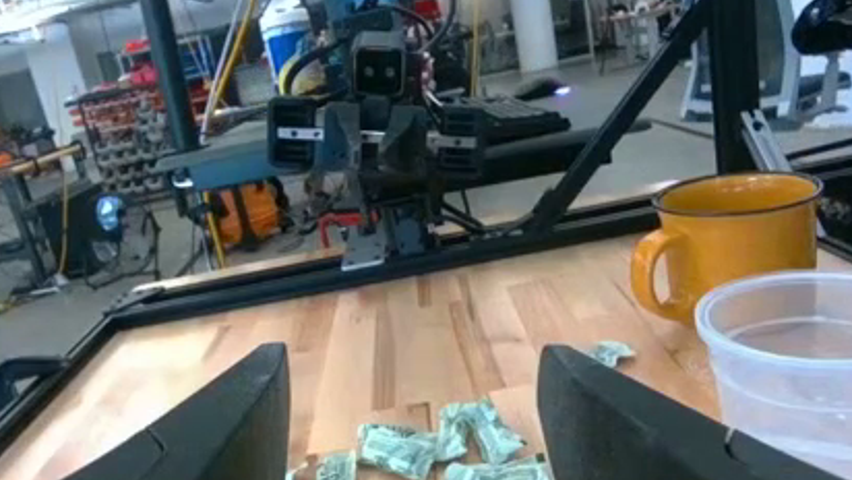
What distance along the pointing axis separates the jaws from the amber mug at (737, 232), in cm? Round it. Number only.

26

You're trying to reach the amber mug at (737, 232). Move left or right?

right

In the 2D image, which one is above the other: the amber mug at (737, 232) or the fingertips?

the amber mug at (737, 232)

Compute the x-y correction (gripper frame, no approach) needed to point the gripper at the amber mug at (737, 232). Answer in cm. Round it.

right: 20, down: 6

